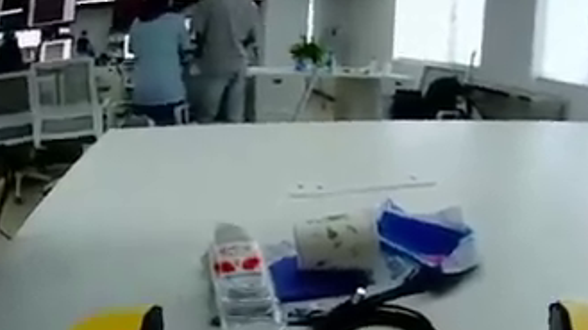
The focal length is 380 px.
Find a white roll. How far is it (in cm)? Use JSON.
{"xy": [338, 241], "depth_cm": 37.6}
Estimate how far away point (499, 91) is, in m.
2.778
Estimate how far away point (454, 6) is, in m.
3.693
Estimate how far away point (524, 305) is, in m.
0.359
